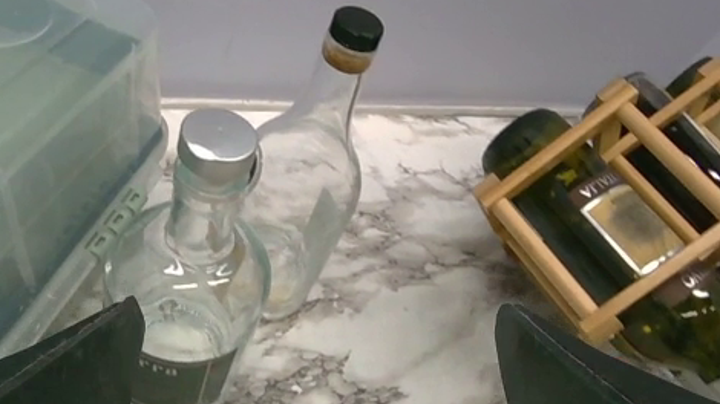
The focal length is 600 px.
> In a left-right flipped copy of this picture, which side would the black cap at pixel (356, 28) be on relative to the silver cap at pixel (215, 143), right or left?
Left
> Once the image is turned upside down by a half-turn rotation, is the silver cap at pixel (215, 143) on the left or right of the black cap at pixel (356, 28)?
Right
